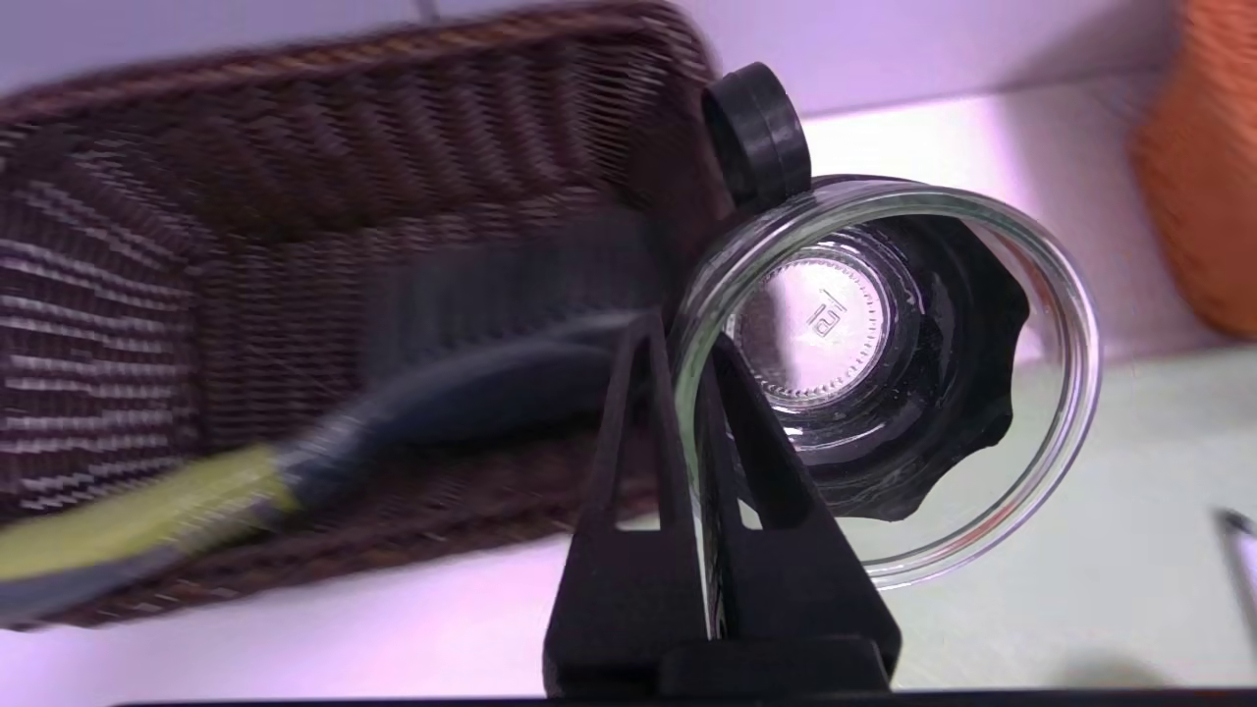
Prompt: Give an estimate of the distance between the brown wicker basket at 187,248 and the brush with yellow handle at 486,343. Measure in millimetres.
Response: 180

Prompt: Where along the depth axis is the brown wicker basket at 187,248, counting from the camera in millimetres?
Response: 308

